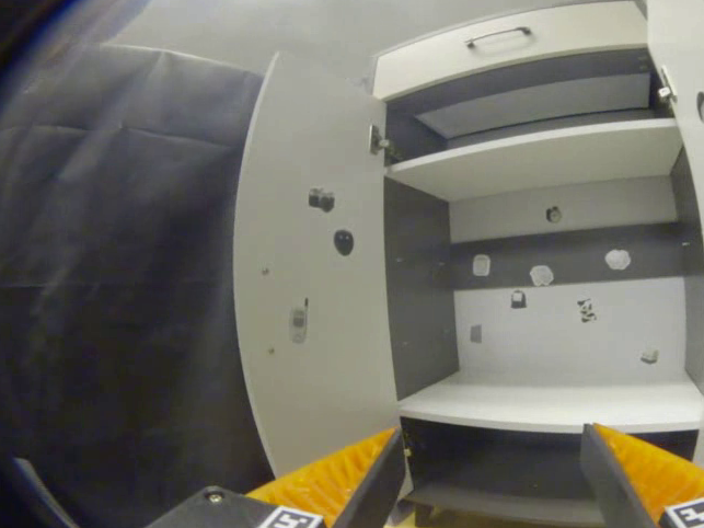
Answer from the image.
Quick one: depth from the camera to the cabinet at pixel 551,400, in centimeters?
48.4 centimeters

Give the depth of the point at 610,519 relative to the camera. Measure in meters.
0.061 meters

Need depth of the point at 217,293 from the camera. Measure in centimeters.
90.8 centimeters

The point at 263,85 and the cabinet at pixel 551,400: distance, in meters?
0.713 meters

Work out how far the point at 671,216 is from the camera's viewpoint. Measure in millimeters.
456 millimeters

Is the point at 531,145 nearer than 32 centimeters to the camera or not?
no

